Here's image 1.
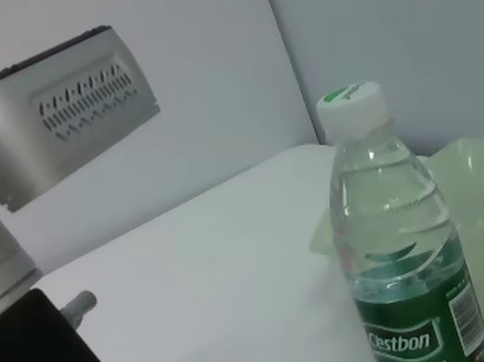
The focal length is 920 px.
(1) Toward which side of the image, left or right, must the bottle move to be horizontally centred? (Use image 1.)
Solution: left
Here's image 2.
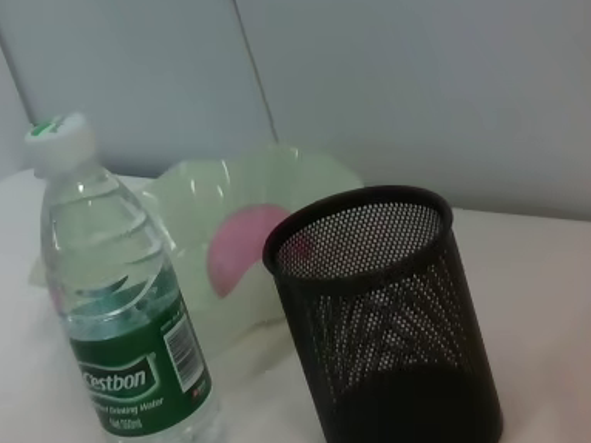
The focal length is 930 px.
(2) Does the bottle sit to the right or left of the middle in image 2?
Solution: left
